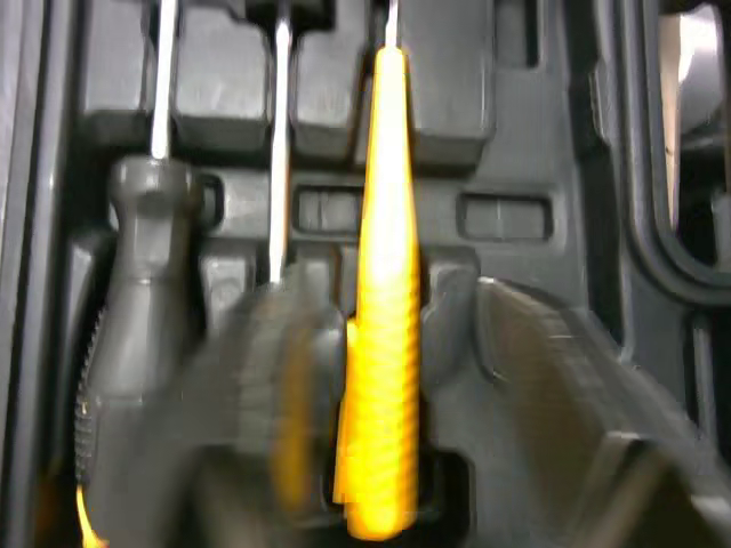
The distance between the lens and point x=42, y=296 is 4 in.
The segment joining point x=609, y=486 and point x=458, y=336 has a length of 2 in.
Measured in 3D, the distance from point x=42, y=296 to point x=265, y=239 is 2 in.
